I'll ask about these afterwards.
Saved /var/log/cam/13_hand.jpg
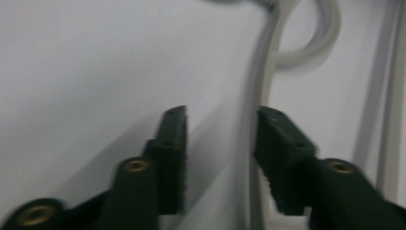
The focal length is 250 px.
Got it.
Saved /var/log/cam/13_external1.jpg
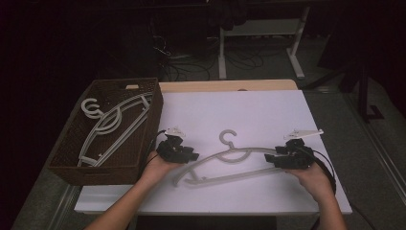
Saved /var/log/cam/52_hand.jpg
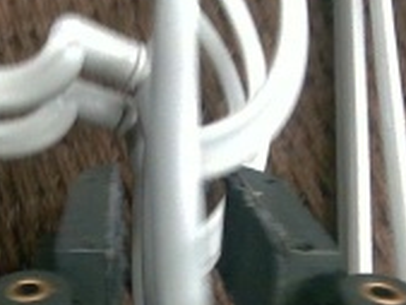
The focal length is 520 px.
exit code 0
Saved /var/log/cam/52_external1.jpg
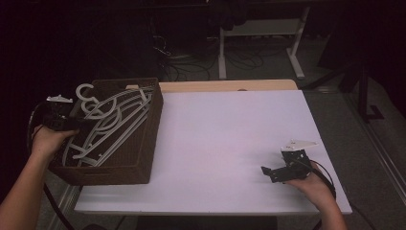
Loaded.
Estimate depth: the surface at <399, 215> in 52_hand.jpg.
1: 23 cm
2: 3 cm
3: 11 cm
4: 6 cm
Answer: 1
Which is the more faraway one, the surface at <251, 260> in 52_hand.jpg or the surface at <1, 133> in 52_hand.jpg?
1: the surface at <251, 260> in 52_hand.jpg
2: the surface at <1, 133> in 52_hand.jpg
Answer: 2
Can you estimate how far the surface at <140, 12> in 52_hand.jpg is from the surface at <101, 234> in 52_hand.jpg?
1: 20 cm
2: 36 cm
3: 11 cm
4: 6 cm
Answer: 1
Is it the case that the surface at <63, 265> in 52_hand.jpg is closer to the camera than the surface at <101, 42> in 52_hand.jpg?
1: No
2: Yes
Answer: 2
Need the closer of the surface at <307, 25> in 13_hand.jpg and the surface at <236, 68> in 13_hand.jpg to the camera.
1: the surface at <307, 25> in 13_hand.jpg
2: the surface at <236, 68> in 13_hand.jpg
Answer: 2
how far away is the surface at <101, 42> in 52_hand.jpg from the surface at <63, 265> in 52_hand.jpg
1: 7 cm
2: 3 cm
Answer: 1
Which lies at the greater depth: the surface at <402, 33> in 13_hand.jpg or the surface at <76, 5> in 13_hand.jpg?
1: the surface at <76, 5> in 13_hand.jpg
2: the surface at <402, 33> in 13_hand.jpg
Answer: 2
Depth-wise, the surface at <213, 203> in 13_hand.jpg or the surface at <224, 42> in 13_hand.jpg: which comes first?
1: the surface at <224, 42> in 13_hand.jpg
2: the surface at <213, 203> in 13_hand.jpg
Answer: 2
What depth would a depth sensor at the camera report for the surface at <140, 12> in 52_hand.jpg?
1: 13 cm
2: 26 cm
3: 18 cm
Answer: 2
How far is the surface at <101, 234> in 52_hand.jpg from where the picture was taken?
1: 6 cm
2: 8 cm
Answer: 2
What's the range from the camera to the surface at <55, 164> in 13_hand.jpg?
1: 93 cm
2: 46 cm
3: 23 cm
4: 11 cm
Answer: 4
